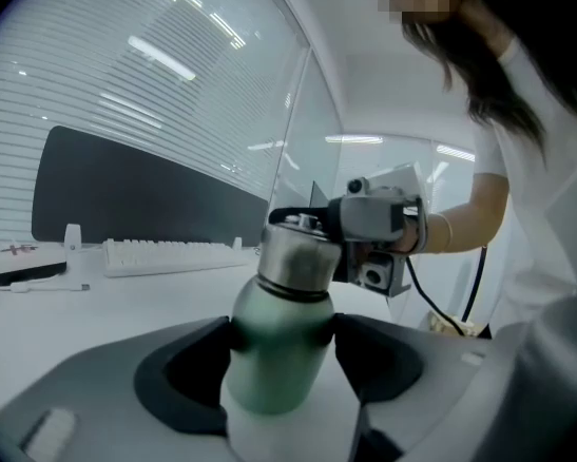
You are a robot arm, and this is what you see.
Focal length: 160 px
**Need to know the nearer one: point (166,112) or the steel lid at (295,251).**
The steel lid at (295,251) is closer to the camera.

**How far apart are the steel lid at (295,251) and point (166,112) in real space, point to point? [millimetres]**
It comes to 542 mm.

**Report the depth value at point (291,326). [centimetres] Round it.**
About 6 cm from the camera.

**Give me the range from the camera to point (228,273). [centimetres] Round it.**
About 36 cm from the camera.

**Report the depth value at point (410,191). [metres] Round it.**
Around 0.14 m.

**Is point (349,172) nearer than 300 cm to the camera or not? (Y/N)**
Y

